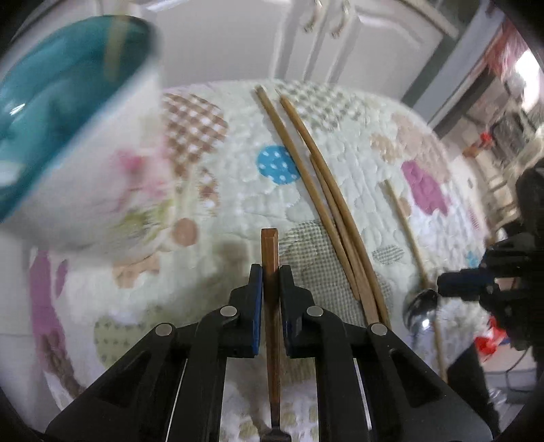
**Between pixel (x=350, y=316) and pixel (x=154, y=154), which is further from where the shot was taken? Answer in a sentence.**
I think pixel (x=350, y=316).

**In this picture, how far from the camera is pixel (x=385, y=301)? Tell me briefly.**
14.3 cm from the camera.

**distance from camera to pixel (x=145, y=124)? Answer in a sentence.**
It's 6.2 cm away.

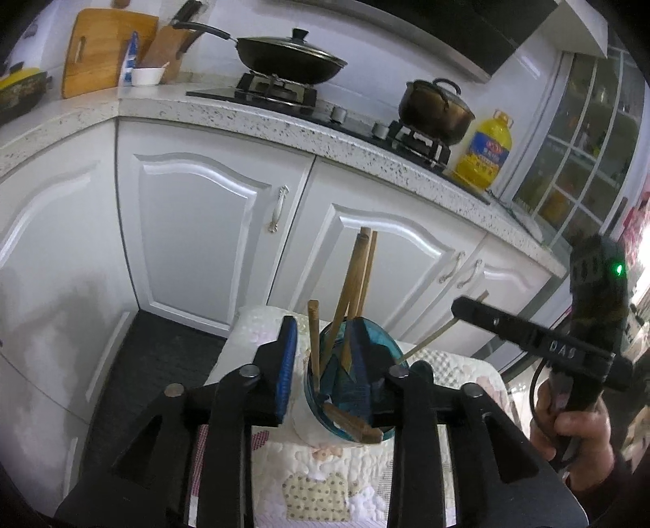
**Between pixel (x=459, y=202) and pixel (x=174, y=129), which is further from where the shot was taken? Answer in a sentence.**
I think pixel (x=459, y=202).

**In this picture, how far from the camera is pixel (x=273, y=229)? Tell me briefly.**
50.7 cm from the camera.

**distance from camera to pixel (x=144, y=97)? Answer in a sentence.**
It's 30.3 cm away.

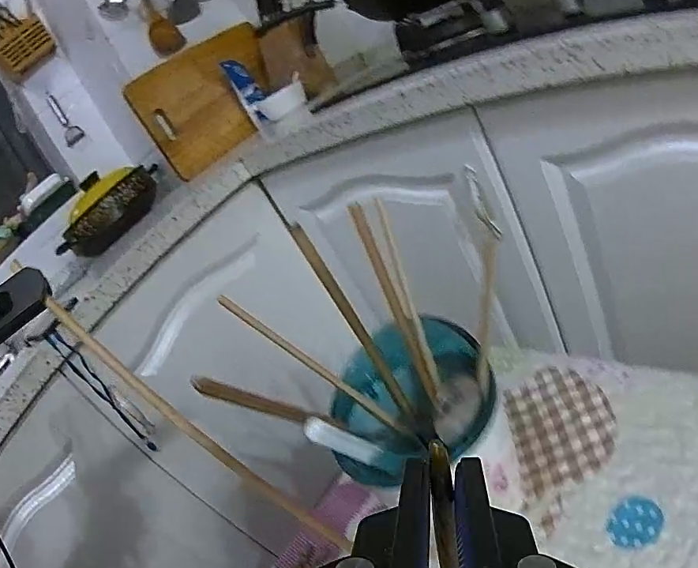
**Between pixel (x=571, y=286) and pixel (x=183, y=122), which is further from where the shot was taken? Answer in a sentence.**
I think pixel (x=183, y=122).

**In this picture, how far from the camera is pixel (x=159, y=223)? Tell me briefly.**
70.8 cm from the camera.

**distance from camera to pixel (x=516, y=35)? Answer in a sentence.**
It's 48.5 cm away.

